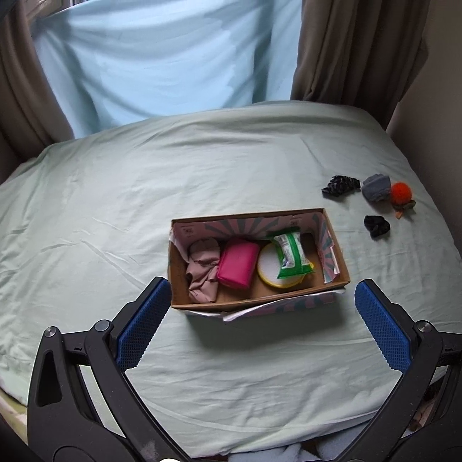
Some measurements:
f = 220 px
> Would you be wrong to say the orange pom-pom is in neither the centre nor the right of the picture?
Yes.
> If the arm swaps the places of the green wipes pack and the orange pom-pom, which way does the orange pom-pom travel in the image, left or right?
Left.
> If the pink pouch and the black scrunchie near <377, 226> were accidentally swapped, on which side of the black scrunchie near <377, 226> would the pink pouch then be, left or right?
Right.
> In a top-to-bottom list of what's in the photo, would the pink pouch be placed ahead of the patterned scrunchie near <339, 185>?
No.
